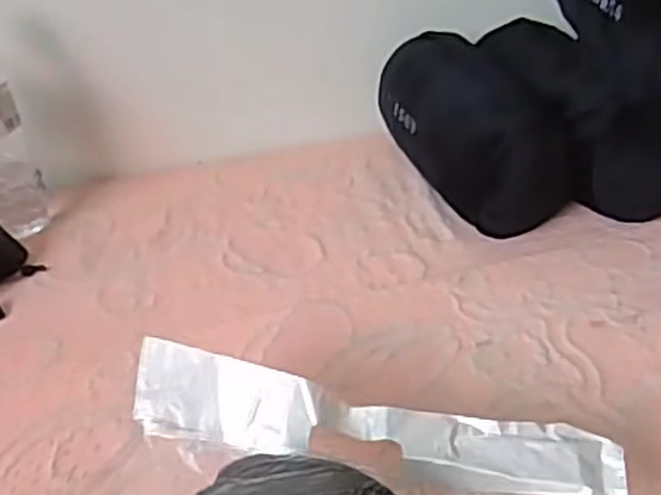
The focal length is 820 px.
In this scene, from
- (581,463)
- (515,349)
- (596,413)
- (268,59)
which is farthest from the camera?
(268,59)

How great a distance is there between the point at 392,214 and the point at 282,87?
0.390m

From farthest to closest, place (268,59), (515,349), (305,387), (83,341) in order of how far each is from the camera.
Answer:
(268,59) → (83,341) → (515,349) → (305,387)

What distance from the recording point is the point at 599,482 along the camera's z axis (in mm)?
425

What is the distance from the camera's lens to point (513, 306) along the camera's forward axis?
65.2cm

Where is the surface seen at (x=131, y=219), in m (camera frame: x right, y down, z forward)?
(-0.197, -0.028, 0.858)

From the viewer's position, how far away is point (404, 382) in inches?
23.37

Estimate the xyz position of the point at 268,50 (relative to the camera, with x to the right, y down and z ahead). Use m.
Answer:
(-0.078, -0.261, 1.110)

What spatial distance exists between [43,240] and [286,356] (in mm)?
327

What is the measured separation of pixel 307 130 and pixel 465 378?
0.611 meters

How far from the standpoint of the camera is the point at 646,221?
724mm

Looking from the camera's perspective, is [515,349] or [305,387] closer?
[305,387]

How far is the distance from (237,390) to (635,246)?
15.51 inches

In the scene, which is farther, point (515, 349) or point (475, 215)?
point (475, 215)

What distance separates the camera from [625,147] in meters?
0.694

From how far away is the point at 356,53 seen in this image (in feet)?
3.635

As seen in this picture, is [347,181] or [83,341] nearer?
[83,341]

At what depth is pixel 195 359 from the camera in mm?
505

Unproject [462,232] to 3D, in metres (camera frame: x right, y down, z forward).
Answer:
(0.125, -0.014, 0.758)

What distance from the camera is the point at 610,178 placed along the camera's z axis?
70.6 cm

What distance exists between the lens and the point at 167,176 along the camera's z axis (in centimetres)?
92.4

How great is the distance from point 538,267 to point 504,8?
0.467m

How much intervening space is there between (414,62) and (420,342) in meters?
0.352
